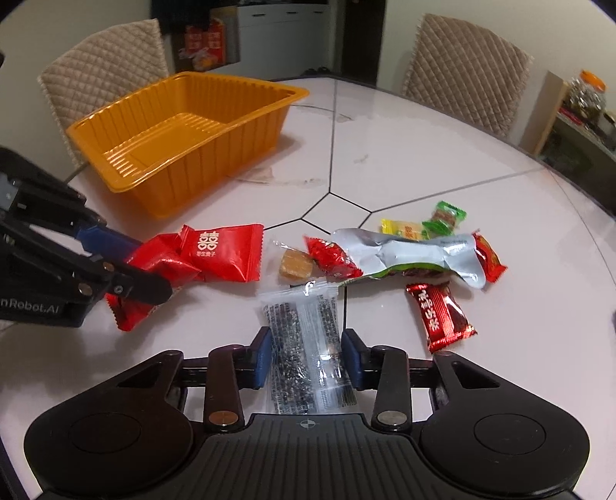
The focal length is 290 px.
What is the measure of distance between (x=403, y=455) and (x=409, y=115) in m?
0.481

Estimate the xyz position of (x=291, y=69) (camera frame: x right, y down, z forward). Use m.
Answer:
(-0.165, -1.878, 2.281)

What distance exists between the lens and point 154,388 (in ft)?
0.207

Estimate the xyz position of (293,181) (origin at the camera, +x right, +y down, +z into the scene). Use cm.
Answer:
(-1.5, -8.2, 27.1)

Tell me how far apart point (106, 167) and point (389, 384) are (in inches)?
9.33

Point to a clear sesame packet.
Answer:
(304, 327)

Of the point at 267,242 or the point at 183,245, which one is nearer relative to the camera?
the point at 183,245

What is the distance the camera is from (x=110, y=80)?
595mm

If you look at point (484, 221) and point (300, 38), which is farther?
point (300, 38)

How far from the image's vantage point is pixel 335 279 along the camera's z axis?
0.636 ft

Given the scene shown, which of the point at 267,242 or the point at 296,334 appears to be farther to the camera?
the point at 267,242

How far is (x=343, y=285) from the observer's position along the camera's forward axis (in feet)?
0.652

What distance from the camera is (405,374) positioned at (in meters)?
0.077

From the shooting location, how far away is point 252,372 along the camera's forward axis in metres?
0.088

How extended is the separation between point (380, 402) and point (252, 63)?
256.3cm

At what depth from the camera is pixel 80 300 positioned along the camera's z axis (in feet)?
0.279

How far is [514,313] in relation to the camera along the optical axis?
18.7 cm

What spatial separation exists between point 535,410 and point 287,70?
2893 millimetres
